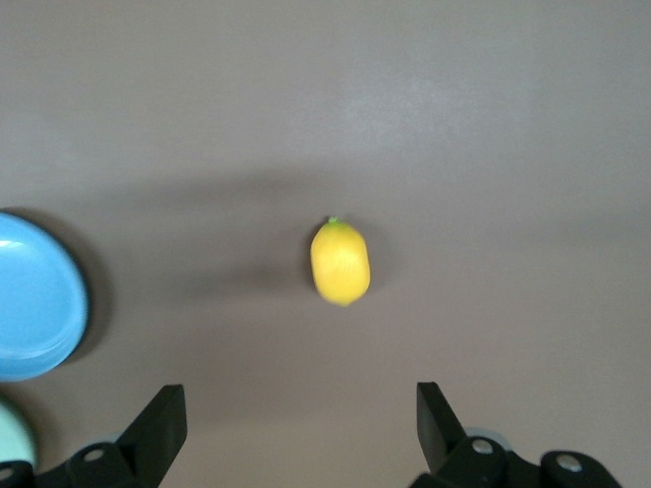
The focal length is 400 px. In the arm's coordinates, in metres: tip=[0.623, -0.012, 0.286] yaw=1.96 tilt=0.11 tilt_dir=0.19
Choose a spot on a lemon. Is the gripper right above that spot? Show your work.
Lemon: pixel (341, 263)
Spot straight below the gripper: (320, 250)
Error right in the picture ≈ 0.022 m
Error up in the picture ≈ -0.011 m
Picture right, in the arm's axes = (cos(yaw), sin(yaw)) = (cos(1.96), sin(1.96)) = (-0.379, 0.925)
Picture up, in the arm's axes = (-sin(yaw), cos(yaw)) = (-0.925, -0.379)
Move = error right * picture right + error up * picture up = 0.022 * (-0.379, 0.925) + (-0.011) * (-0.925, -0.379) = (0.002, 0.025) m
New position = tip + move = (0.623, -0.012) + (0.002, 0.025) = (0.625, 0.013) m
Distance to move = sqrt(0.002^2 + 0.025^2) = 0.025 m
Lined up (within 0.02 m)? 0.025 >= 0.02, so no
